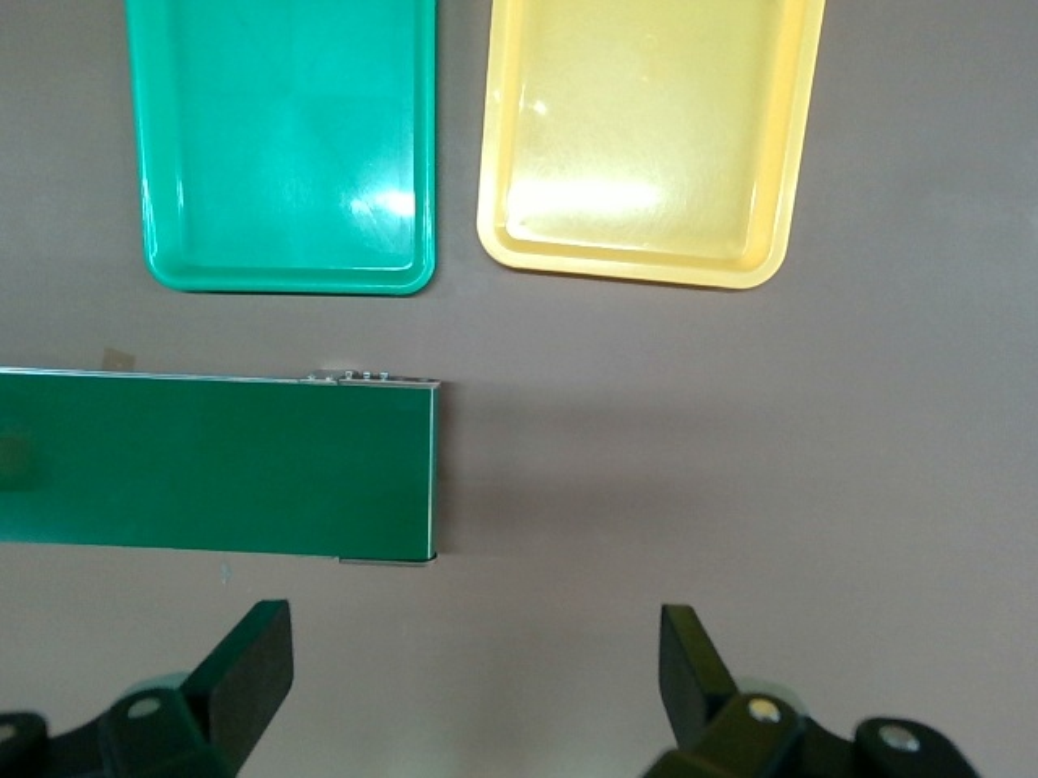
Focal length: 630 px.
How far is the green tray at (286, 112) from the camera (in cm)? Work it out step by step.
True size ≈ 25.1 cm
Opposite edges: (138, 147), (433, 147)
Size in pixels = 433 − 138 = 295 px
Depth = focal length × true size / size in pixels = 630 × 25.1 / 295 = 53.6 cm
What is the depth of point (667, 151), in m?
0.543
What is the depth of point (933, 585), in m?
0.606
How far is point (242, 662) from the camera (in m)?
0.123
